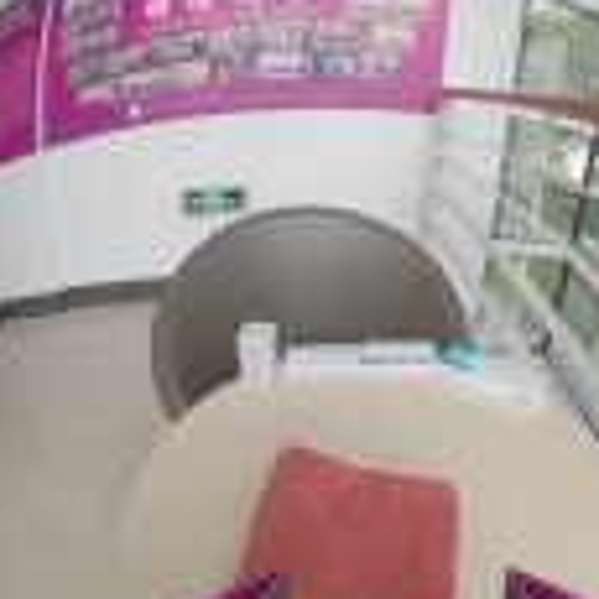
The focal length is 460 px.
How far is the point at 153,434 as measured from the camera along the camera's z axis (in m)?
1.650

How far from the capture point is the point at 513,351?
1192 mm

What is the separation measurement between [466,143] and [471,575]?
224.7 centimetres

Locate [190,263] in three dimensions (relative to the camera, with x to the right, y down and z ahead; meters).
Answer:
(-0.295, -0.107, 1.204)

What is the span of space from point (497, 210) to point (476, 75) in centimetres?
85.4

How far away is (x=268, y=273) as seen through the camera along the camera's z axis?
1.263m

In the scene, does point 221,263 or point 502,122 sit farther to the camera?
point 502,122

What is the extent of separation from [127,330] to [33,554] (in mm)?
1412

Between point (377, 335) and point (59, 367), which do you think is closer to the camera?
point (377, 335)

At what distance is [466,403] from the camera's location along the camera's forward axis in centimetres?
57.2

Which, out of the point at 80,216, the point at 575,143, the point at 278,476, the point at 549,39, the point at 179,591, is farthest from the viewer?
the point at 80,216

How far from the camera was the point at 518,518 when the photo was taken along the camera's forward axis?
39.4 centimetres

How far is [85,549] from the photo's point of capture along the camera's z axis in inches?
46.46

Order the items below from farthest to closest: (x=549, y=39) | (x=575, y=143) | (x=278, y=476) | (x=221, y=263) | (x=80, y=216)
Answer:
(x=80, y=216)
(x=575, y=143)
(x=549, y=39)
(x=221, y=263)
(x=278, y=476)

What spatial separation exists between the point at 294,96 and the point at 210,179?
2.019 ft

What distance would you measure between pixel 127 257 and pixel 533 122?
2.441 m

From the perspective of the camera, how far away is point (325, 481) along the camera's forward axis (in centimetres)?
41.5

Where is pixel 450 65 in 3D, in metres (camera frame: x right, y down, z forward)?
(0.671, -1.246, 2.025)

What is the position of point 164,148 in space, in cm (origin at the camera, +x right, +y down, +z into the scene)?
(-76.5, -84.9, 232.4)

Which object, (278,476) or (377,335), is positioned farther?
(377,335)

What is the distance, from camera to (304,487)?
1.344ft

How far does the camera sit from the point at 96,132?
226.6 cm

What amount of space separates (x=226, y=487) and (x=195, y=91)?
2204 millimetres
